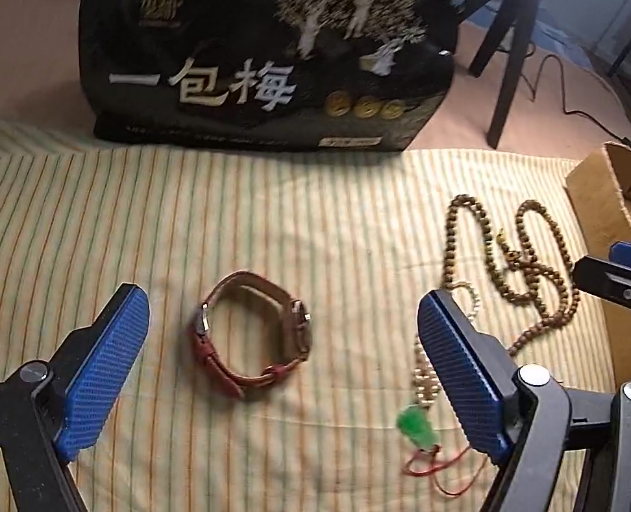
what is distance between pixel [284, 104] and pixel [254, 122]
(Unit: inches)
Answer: 0.9
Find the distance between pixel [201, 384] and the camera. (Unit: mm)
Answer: 186
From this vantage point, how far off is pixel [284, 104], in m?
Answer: 0.228
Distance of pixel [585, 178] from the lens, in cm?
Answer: 30.9
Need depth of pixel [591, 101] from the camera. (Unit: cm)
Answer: 48.1
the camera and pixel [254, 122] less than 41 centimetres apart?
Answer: yes
